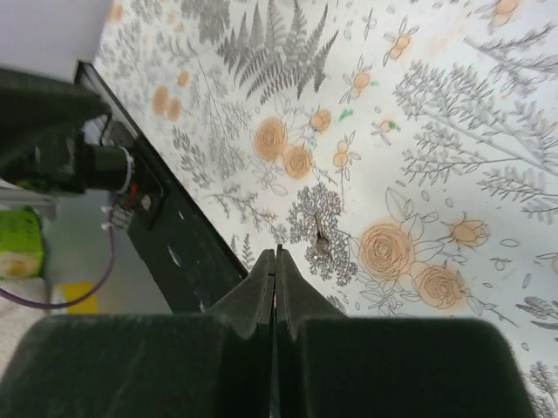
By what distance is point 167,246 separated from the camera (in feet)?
1.404

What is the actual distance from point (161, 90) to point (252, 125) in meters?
0.189

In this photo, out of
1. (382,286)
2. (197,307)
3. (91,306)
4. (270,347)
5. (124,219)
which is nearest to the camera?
(270,347)

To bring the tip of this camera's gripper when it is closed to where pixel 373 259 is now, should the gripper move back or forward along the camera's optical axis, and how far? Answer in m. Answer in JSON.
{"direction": "forward", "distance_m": 0.096}

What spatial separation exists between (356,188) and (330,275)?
71 millimetres

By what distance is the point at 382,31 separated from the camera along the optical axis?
24.5cm

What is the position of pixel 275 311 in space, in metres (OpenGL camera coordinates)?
(-0.001, -0.024, -0.084)

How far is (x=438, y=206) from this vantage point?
0.217m

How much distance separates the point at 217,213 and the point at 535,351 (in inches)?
11.11

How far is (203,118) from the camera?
0.385m

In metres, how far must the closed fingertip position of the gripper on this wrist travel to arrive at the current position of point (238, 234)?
0.195

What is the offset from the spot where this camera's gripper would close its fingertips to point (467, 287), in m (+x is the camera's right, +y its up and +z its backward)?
(0.115, -0.026, -0.056)

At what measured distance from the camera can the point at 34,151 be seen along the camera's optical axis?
0.370 metres

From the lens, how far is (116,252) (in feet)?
1.728

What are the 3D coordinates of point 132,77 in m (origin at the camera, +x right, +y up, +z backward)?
(-0.219, 0.201, -0.506)

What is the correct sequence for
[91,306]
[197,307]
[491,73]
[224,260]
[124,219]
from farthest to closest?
[91,306] > [124,219] > [197,307] > [224,260] > [491,73]

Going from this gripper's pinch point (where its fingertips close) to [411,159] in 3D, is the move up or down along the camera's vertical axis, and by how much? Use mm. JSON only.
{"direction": "up", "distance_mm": 55}

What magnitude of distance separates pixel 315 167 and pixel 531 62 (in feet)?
0.499

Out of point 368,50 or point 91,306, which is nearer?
point 368,50

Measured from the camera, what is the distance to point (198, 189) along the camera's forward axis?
386 mm

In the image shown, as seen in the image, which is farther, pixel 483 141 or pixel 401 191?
pixel 401 191

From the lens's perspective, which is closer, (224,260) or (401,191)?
(401,191)

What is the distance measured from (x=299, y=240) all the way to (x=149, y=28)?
39.2 cm

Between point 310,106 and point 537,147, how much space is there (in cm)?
16.2

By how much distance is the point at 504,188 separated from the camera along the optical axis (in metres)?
0.194

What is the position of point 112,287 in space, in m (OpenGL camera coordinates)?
(-0.263, -0.118, -0.536)

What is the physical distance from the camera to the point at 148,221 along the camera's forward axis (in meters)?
0.454
